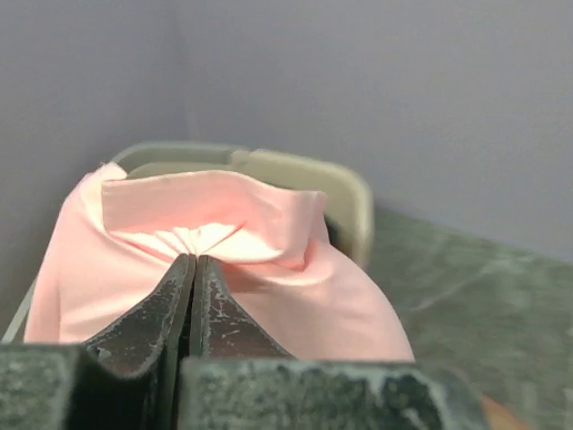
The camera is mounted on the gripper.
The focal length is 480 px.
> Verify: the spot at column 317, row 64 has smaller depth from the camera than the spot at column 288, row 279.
No.
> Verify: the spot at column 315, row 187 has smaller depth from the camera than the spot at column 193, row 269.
No.
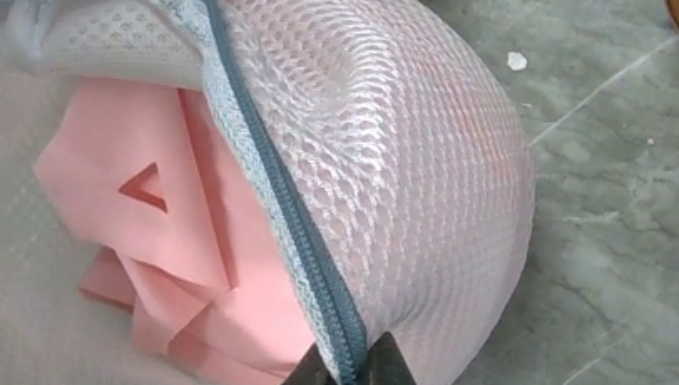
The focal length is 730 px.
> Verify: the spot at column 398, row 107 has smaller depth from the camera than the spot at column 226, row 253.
Yes.
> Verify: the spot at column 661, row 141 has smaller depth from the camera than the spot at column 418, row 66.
No.
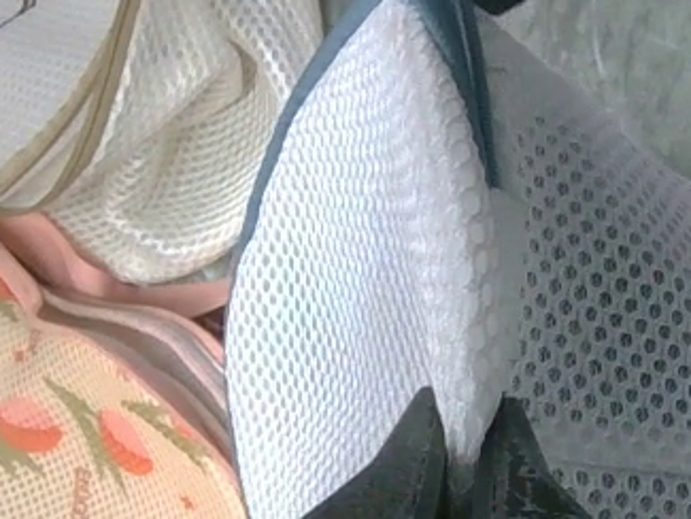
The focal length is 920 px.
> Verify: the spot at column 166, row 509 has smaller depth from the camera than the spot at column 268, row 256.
No.
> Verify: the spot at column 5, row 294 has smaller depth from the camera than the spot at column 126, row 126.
No.
